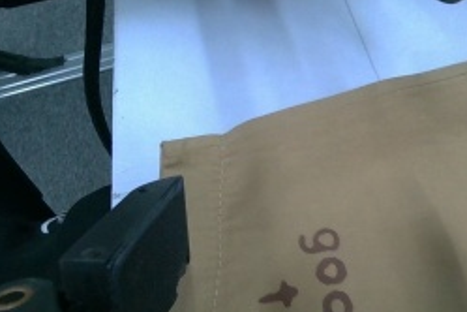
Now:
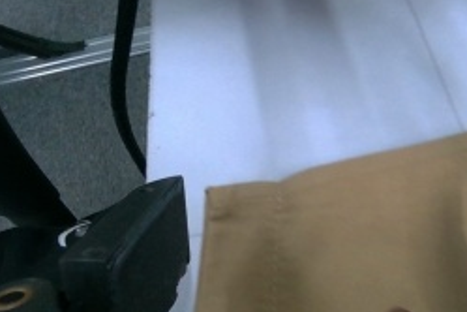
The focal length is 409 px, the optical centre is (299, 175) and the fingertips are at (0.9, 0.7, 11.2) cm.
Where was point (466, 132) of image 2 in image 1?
[378, 82]
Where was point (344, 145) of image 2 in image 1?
[279, 100]
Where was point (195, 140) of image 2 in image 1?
[154, 108]
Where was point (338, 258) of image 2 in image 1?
[273, 192]
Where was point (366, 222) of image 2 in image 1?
[296, 161]
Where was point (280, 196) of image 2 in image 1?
[224, 145]
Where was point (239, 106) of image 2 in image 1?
[191, 76]
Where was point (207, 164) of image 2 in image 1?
[163, 126]
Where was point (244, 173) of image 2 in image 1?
[194, 130]
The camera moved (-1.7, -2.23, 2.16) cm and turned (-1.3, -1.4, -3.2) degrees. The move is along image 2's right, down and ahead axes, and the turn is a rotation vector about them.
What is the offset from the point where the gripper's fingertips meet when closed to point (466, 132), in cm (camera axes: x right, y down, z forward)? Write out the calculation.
In image 1: (378, 82)
Lens distortion: small
Corrected for the turn = (378, 82) rotated by (1.3, 1.4, 3.2) degrees = (394, 77)
Disparity in x = 394 − 466 = -72 px
Pixels from centre = 394 − 299 = 95 px
Depth = (focal length × move right − pixels from centre × move ahead) ÷ disparity = (409 × (-1.7) − 95 × 2.16) ÷ (-72) = (-695.3 − 205.2) ÷ (-72) = -900.5 ÷ (-72) = 12.5 cm
Right of the camera = (x − centre x) × depth ÷ focal length = (466 − 299) × 12.5 ÷ 409 = 5.1 cm
Down from the camera = (y − centre y) × depth ÷ focal length = (132 − 175) × 12.5 ÷ 409 = -1.3 cm
Offset = (right, down, depth) − fingertips = (5.1, -1.3, 12.5) − (0.9, 0.7, 11.2) = (4.2, -2.0, 1.3) cm
Between the fingers? no
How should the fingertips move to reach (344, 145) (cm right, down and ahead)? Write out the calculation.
In image 1: (279, 100)
Lens distortion: small
Corrected for the turn = (279, 100) rotated by (1.3, 1.4, 3.2) degrees = (293, 90)
Disparity in y = 90 − 145 = -55 px
Pixels from centre = 90 − 175 = -85 px
Depth = (focal length × move down − pixels from centre × move ahead) ÷ disparity = (409 × (-2.23) − (-85) × 2.16) ÷ (-55) = (-912.07 − (-183.6)) ÷ (-55) = -728.47 ÷ (-55) = 13.2 cm
Right of the camera = (x − centre x) × depth ÷ focal length = (344 − 299) × 13.2 ÷ 409 = 1.5 cm
Down from the camera = (y − centre y) × depth ÷ focal length = (145 − 175) × 13.2 ÷ 409 = -1.0 cm
Offset = (right, down, depth) − fingertips = (1.5, -1.0, 13.2) − (0.9, 0.7, 11.2) = (0.6, -1.7, 2.0) cm
Between the fingers? no
